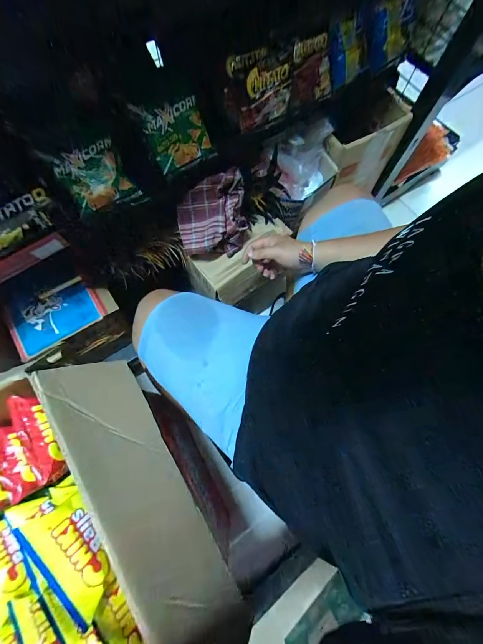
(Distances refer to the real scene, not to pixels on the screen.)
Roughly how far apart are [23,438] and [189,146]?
547 mm

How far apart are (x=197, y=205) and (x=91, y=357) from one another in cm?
48.7

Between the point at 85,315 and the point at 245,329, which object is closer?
the point at 245,329

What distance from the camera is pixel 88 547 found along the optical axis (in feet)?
1.10

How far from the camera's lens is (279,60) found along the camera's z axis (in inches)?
18.87

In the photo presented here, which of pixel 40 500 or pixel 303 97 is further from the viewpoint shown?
pixel 303 97

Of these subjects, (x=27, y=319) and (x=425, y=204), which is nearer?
(x=27, y=319)

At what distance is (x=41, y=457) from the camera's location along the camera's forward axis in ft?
1.23

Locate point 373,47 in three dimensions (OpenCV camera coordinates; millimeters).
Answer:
(287, -601, 599)

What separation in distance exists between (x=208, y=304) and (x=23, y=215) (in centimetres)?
35.6

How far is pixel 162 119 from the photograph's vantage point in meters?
0.49

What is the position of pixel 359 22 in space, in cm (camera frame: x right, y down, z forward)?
(24.3, -61.5, 56.3)

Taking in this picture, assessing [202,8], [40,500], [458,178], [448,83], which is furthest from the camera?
[458,178]

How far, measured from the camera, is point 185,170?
0.54 m

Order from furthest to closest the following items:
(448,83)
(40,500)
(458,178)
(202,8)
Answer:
(458,178)
(448,83)
(40,500)
(202,8)

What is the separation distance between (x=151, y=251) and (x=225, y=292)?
0.638 ft

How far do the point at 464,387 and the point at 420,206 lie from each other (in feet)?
3.84

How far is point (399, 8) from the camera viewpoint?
1.872 ft

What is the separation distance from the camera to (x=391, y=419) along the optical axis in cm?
39.5

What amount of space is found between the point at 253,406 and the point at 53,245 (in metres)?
0.45

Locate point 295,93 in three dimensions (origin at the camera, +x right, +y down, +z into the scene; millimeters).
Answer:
(107, -454, 546)

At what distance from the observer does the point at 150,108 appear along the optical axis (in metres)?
0.48

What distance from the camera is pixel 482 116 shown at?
1079 millimetres
